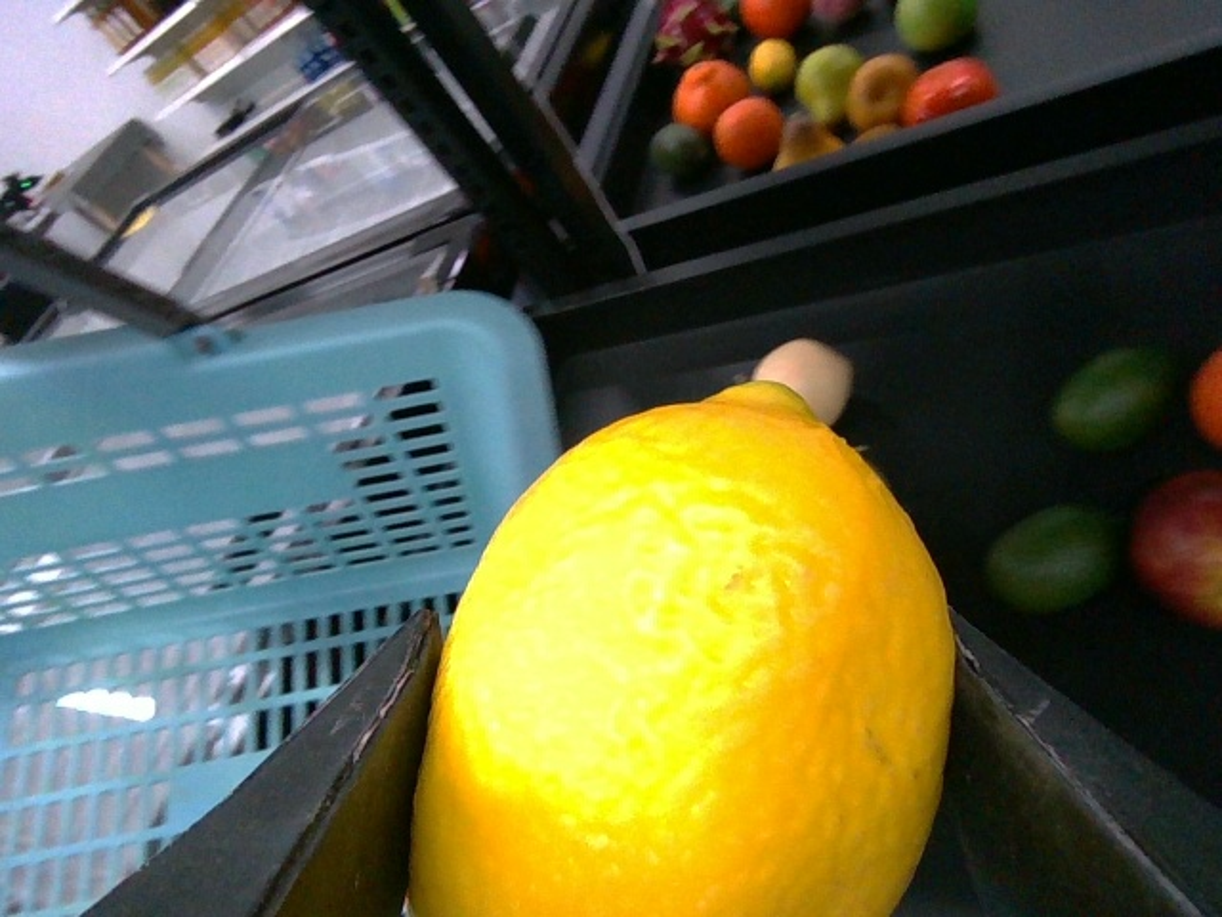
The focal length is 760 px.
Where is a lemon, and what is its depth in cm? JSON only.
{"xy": [697, 667], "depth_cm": 6.8}
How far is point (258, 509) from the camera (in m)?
0.35
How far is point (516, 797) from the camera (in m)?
0.07
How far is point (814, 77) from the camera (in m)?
0.93
